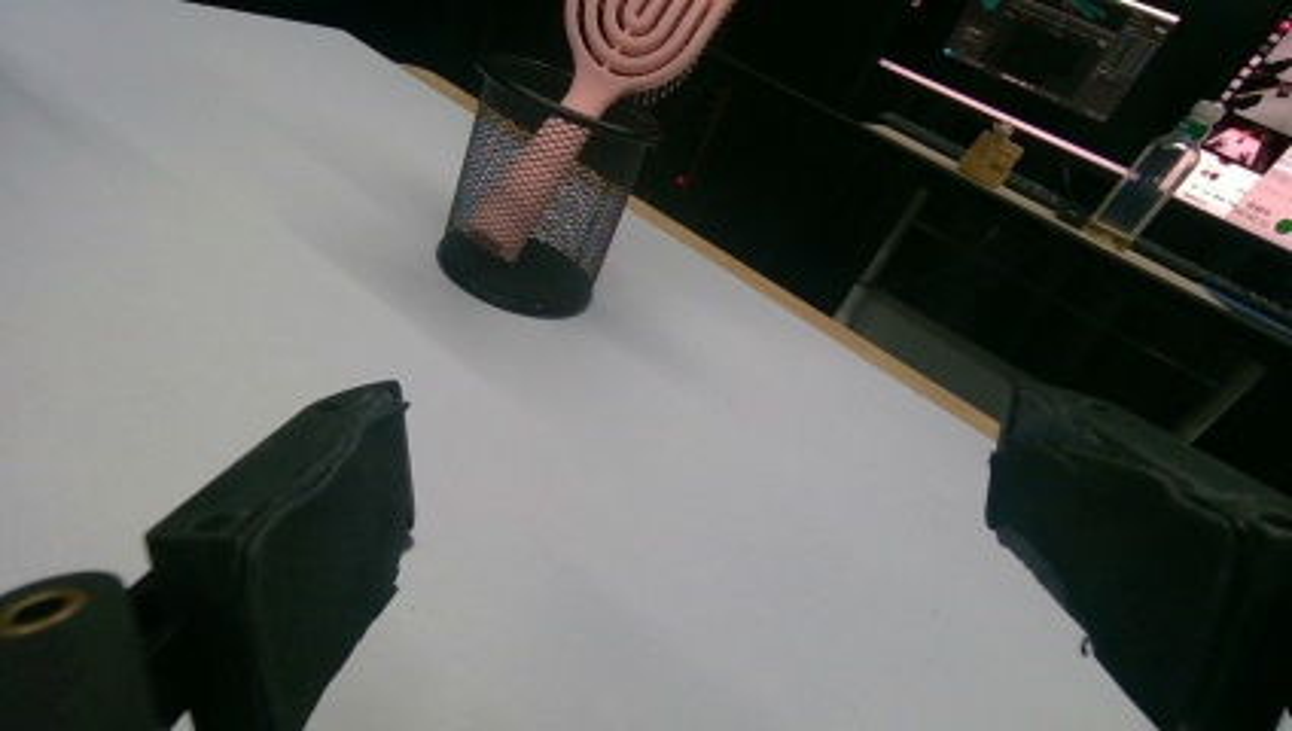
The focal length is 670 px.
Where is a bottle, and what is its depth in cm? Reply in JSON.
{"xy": [1168, 159], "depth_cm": 108.2}
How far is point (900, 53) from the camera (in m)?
1.492
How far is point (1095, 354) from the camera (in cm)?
151.8
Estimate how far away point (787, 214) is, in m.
1.746
